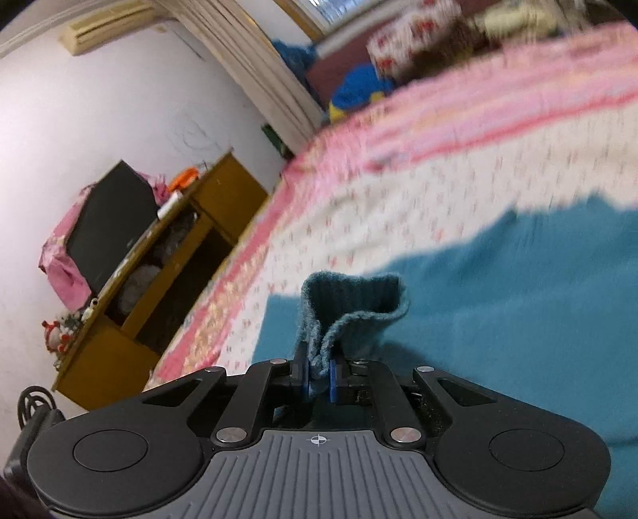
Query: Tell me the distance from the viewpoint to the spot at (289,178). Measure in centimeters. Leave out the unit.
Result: 100.2
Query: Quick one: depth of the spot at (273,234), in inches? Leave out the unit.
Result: 29.6
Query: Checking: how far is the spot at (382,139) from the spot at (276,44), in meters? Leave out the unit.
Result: 1.854
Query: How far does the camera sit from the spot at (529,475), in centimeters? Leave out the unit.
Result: 3.6
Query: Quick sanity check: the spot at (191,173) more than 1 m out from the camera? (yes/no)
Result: Yes
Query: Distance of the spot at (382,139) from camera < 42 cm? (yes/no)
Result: No
